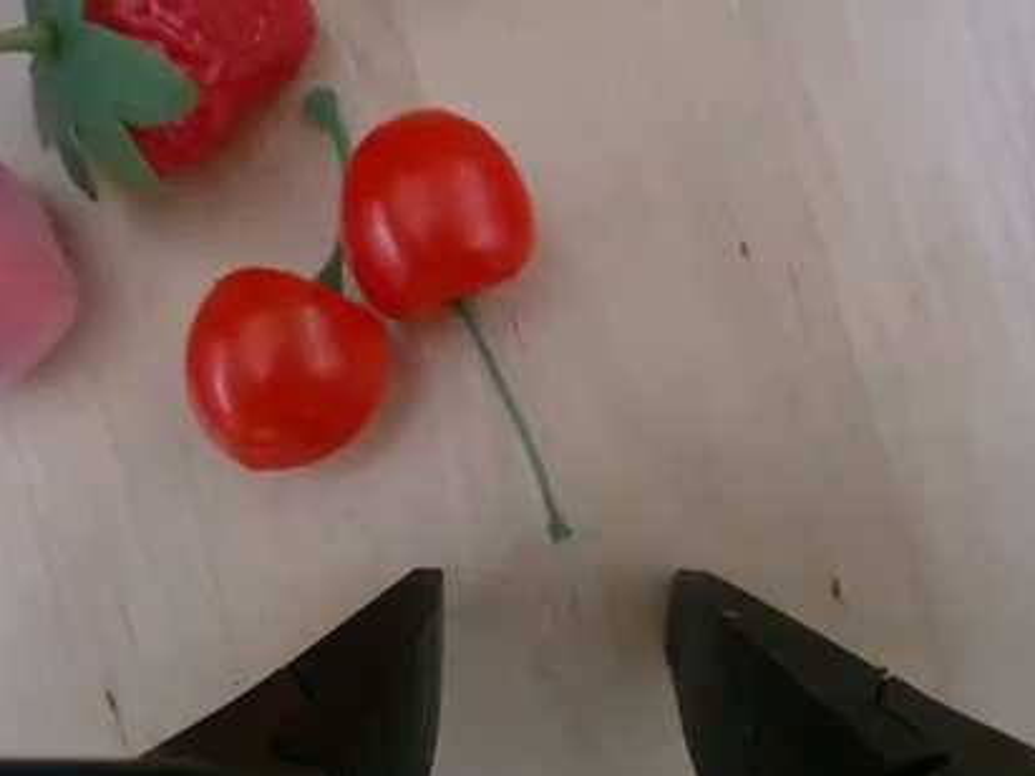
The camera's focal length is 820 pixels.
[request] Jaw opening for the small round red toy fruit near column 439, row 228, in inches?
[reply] 0.9 in
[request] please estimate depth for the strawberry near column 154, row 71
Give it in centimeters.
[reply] 9.4 cm
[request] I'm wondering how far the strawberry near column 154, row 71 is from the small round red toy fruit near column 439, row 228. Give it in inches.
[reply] 1.5 in
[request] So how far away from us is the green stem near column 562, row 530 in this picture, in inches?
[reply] 4.3 in
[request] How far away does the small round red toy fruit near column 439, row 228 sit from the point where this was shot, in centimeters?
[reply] 9.4 cm
